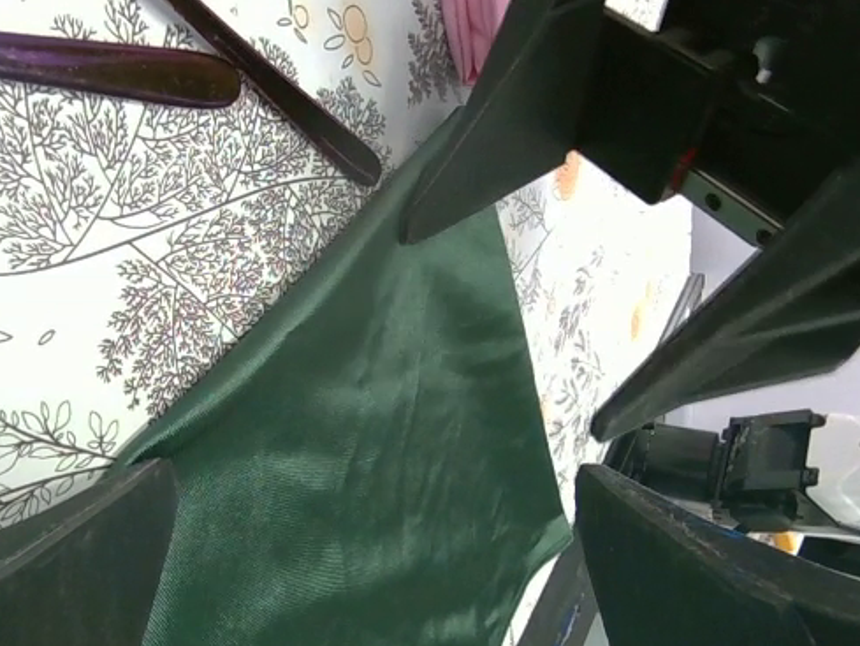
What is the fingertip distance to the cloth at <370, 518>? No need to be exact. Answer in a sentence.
The separation between the fingertips and the cloth at <370, 518> measures 8 centimetres.
